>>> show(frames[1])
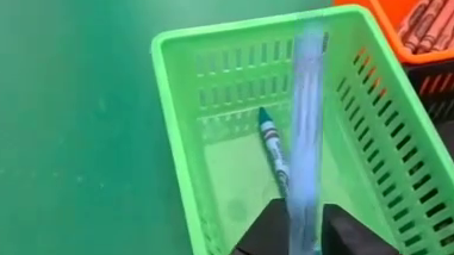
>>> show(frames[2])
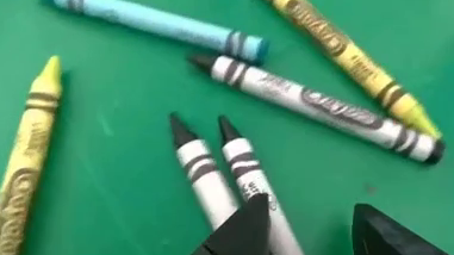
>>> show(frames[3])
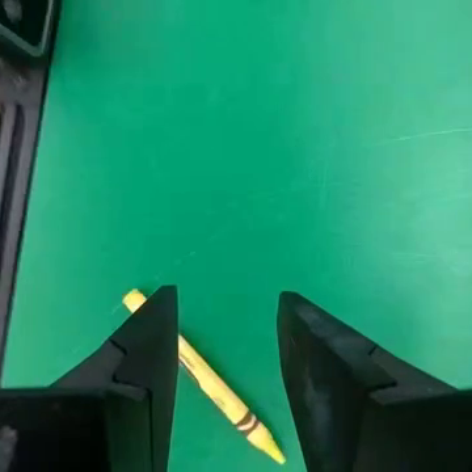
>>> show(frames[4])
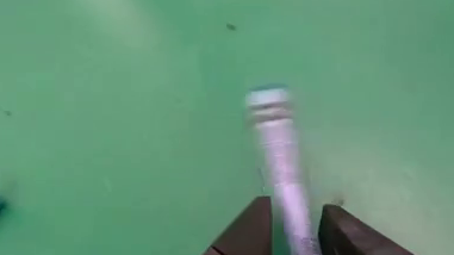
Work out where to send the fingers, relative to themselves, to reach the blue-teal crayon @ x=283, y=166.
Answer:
Left: 0.7 cm / up: 1.2 cm / forward: 1.1 cm
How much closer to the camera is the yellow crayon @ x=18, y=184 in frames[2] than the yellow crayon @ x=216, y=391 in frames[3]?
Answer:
5.9 cm
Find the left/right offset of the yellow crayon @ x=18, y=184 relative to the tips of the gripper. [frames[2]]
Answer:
Left: 8.4 cm
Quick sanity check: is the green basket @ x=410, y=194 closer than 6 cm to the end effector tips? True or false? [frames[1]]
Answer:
False
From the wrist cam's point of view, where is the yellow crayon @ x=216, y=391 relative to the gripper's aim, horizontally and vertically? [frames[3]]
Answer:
Left: 0.0 cm / down: 6.3 cm
